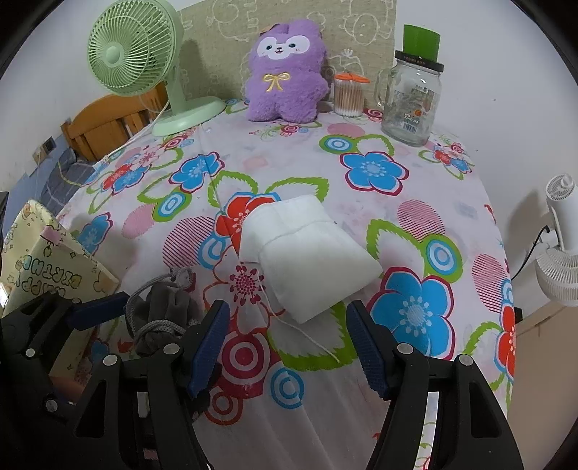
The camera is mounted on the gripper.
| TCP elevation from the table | 0.9 inches. |
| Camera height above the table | 5.8 inches. |
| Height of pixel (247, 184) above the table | 0.0 inches. |
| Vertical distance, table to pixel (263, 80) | 2.9 inches. |
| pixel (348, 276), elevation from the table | 0.8 inches. |
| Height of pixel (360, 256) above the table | 0.8 inches. |
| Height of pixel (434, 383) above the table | 2.7 inches. |
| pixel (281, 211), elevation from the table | 1.2 inches. |
